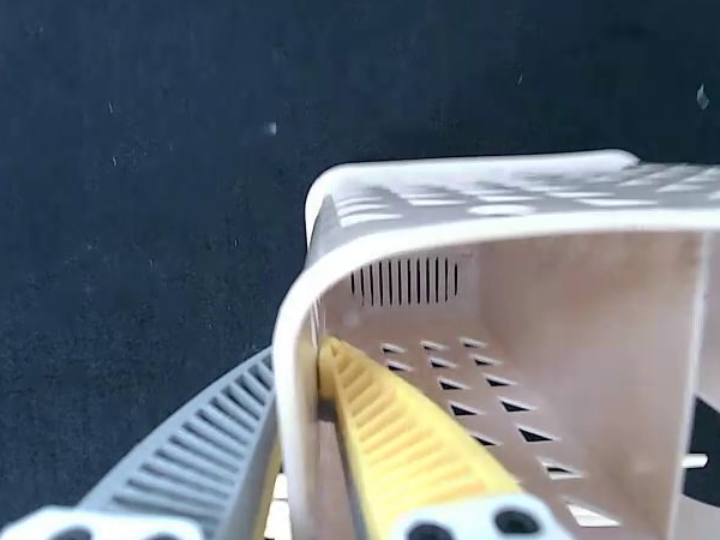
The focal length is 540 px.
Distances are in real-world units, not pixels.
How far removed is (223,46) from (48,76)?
6.7 centimetres

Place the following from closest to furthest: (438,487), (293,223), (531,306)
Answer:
1. (438,487)
2. (531,306)
3. (293,223)

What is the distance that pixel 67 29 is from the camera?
7.85 inches

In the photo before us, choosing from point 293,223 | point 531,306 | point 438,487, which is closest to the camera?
point 438,487

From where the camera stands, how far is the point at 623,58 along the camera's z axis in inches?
8.58

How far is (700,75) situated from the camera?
0.22m

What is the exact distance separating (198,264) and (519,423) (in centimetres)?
13.2

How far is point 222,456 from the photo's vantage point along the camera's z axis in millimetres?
89

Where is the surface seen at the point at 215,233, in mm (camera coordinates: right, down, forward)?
(-58, -15, 215)

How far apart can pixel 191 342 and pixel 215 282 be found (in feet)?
0.09

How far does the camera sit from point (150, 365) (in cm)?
22.1

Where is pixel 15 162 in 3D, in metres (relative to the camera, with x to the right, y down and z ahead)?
(-0.133, -0.041, 0.205)

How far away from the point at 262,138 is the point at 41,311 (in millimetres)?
112

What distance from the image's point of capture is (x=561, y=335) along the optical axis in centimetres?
17.8

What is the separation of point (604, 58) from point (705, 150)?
0.06 meters

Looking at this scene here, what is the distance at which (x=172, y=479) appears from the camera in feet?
0.28

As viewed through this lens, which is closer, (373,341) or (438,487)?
(438,487)

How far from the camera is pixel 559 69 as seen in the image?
21.7cm

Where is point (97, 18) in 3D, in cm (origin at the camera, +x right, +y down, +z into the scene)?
(-9.8, -9.4, 20.0)

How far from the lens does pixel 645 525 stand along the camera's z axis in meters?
0.15

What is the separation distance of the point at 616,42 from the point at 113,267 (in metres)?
0.22

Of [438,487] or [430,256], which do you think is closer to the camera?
[438,487]
